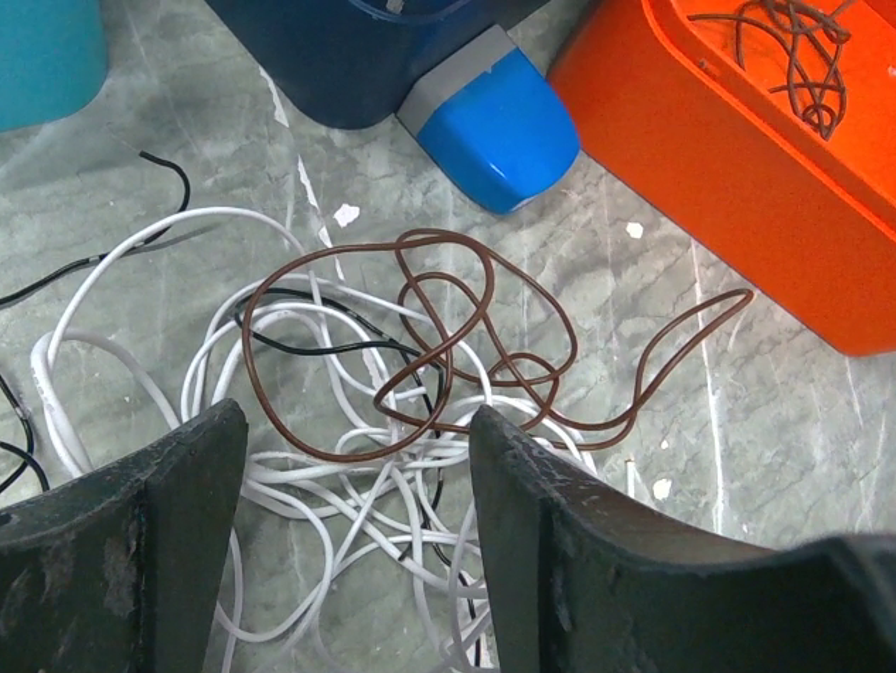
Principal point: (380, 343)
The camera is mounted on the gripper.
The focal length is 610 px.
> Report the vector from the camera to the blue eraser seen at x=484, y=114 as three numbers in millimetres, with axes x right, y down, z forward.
(33, -72, 191)
